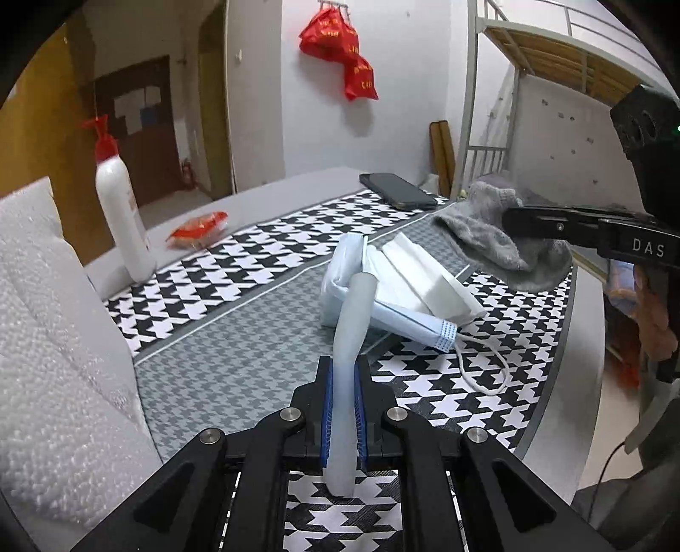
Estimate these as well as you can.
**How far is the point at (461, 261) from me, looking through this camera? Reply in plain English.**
Maybe 10.7 inches.

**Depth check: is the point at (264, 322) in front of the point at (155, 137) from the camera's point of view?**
Yes.

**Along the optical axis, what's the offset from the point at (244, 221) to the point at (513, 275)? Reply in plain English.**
Approximately -7.9 inches.

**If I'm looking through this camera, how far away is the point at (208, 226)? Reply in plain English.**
Approximately 11.3 inches.

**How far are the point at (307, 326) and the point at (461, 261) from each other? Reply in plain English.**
Roughly 7.4 inches.

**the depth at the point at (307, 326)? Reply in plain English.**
Close to 7.9 inches.

